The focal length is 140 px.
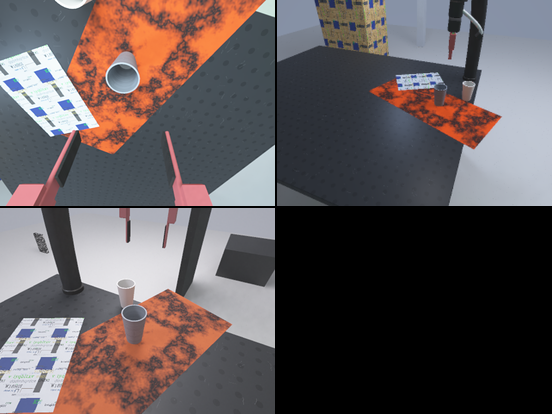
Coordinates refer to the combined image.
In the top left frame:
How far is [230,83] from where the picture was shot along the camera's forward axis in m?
0.405

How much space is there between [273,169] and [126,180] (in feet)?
7.772

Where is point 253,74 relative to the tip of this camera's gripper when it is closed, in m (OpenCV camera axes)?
(0.336, -0.108, 0.260)

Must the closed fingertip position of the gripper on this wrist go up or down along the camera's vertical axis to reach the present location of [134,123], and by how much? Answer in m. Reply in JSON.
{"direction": "down", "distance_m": 0.045}

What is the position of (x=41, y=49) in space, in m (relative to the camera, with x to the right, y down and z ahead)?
(-0.244, -0.135, 0.354)

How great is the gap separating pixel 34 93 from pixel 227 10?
55.1 centimetres

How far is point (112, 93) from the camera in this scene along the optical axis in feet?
1.412

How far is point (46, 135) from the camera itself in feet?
1.809

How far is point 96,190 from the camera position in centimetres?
84.0

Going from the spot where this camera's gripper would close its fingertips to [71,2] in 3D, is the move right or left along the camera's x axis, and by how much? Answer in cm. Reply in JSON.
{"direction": "left", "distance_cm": 9.7}

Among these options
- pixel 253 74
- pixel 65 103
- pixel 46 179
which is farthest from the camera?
pixel 46 179

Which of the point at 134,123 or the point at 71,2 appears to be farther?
the point at 134,123

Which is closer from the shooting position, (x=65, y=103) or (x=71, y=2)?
(x=71, y=2)

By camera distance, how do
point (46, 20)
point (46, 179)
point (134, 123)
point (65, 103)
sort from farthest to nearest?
point (46, 179) → point (134, 123) → point (65, 103) → point (46, 20)

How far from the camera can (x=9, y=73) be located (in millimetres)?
394

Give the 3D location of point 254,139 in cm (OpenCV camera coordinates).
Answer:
(46.1, 14.6, 55.1)

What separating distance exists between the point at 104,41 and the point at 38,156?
62.0 cm

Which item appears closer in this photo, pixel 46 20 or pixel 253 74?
pixel 46 20

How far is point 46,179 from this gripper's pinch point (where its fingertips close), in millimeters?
885

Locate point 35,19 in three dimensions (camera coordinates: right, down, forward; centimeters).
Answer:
(-23.0, -18.8, 31.6)

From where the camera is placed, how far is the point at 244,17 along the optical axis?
308 mm

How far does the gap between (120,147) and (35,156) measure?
0.396 meters

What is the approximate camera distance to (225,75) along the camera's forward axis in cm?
39.0

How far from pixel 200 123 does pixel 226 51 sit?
0.820 feet

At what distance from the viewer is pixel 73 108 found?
0.466 metres

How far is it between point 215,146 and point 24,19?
28.72 inches

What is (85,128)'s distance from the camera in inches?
20.64
